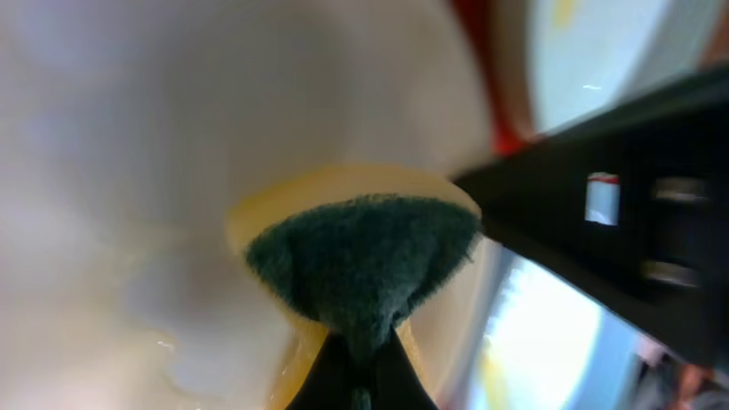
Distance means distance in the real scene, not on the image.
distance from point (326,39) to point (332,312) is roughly 0.067 m
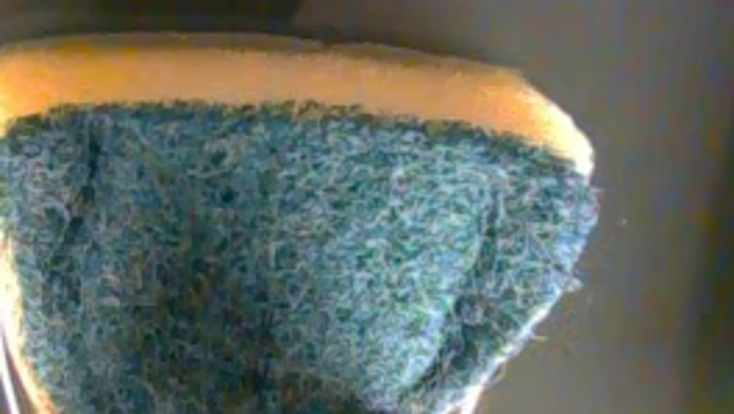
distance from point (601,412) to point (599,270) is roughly 0.018 m
